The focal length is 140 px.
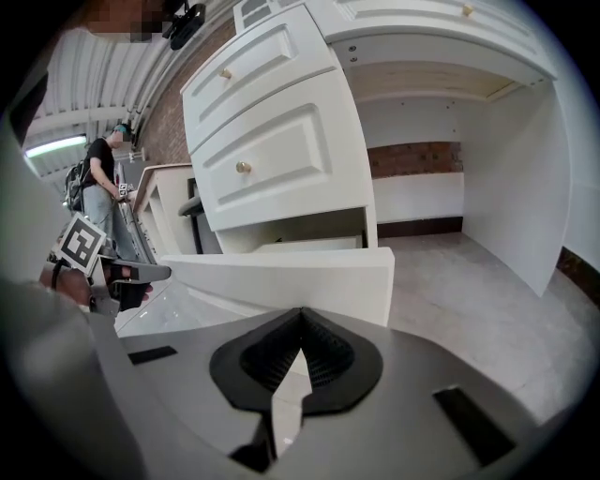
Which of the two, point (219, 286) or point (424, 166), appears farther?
point (424, 166)

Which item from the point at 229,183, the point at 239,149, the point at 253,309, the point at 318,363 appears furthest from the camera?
the point at 229,183

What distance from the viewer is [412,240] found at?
633mm

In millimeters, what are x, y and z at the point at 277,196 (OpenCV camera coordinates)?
(-40, -72, 237)

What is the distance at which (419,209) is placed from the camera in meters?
0.631

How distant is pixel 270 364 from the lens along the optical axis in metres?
0.068

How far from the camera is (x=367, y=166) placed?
0.175 m

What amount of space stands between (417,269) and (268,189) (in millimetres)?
573

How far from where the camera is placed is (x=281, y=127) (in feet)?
0.631

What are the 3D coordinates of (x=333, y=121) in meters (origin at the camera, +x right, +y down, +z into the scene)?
(0.045, -0.163, 0.161)

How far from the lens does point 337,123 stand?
160mm

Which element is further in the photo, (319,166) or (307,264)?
(319,166)

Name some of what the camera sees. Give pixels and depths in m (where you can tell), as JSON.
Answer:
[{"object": "person", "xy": [98, 179]}, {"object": "panel", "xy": [282, 280], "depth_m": 0.109}]

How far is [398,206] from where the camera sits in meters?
0.674

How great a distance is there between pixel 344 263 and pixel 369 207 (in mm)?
139

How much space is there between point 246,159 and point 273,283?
234 millimetres

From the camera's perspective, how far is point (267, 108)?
0.182 m

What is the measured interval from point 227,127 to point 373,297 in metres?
0.356
